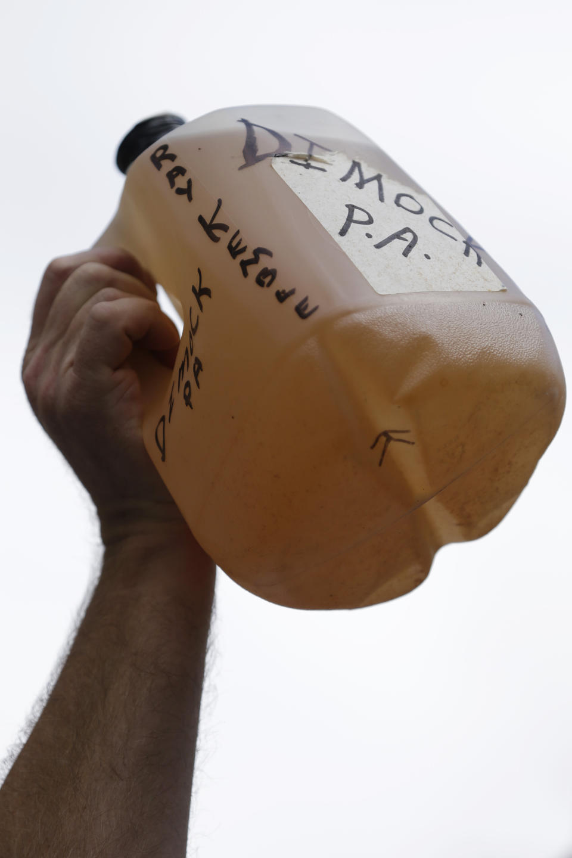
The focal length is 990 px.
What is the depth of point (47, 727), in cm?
46.3
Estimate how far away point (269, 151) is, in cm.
41.0
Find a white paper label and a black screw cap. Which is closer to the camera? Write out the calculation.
White paper label: at (386, 227), depth ≈ 38.6 cm
Black screw cap: at (145, 137), depth ≈ 48.7 cm
Depths: 38.6 < 48.7
Answer: white paper label
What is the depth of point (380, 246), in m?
0.378
